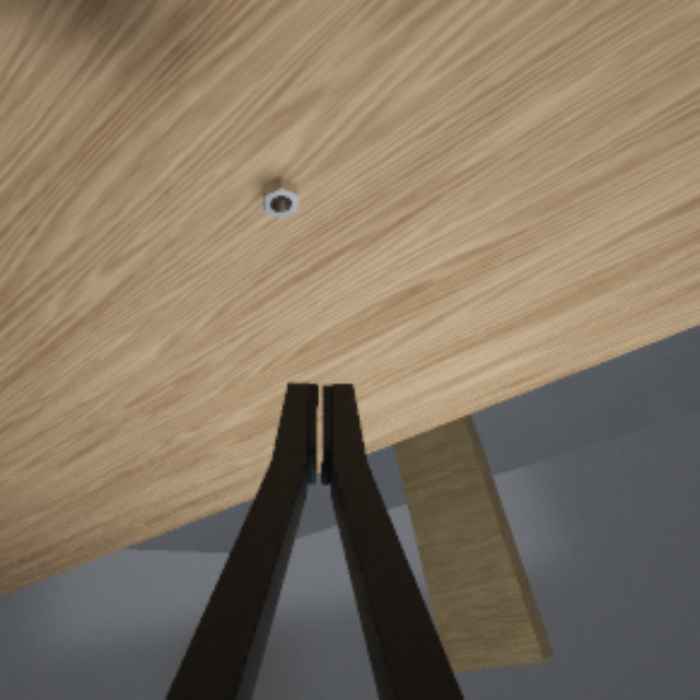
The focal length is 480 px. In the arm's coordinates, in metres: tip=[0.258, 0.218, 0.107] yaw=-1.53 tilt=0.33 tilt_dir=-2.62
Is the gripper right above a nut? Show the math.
Nut: at (286, 203)
Spot straight below the gripper: (281, 156)
Error right in the picture ≈ 0.000 m
Error up in the picture ≈ -0.019 m
Picture right, in the arm's axes = (cos(yaw), sin(yaw)) = (cos(-1.53), sin(-1.53)) = (0.041, -0.999)
Picture up, in the arm's axes = (-sin(yaw), cos(yaw)) = (0.999, 0.041)
Move = error right · picture right + error up · picture up = 0.000 · (0.041, -0.999) + (-0.019) · (0.999, 0.041) = (-0.019, -0.001) m
Goal = tip + move = (0.258, 0.218) + (-0.019, -0.001) = (0.239, 0.217) m
Length of the move = √((-0.019)² + (-0.001)²) = 0.019 m
Lined up (within 0.02 m)? 0.019 < 0.02, so yes
